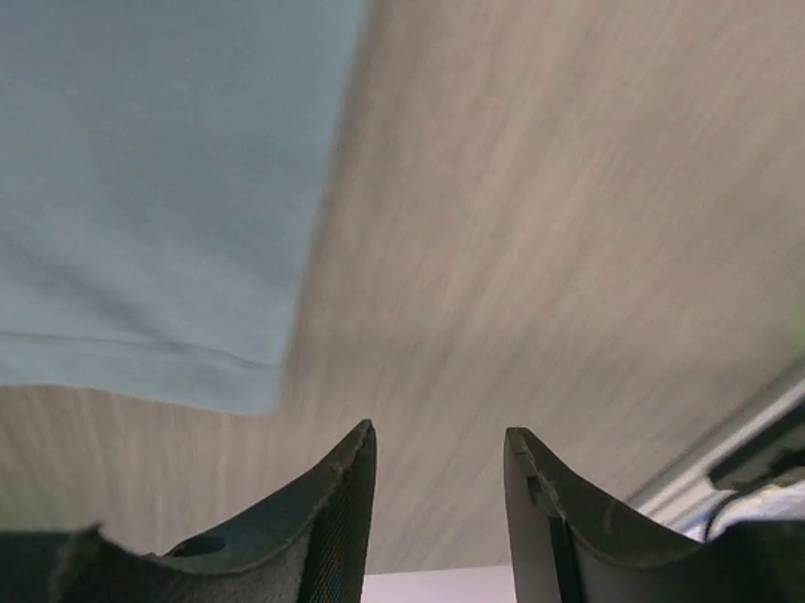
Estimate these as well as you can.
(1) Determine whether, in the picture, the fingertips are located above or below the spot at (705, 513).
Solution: above
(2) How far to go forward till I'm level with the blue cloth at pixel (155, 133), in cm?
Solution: 3.6cm
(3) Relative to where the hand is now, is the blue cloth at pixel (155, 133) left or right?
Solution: left
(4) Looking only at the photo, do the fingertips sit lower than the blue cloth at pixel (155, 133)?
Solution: yes
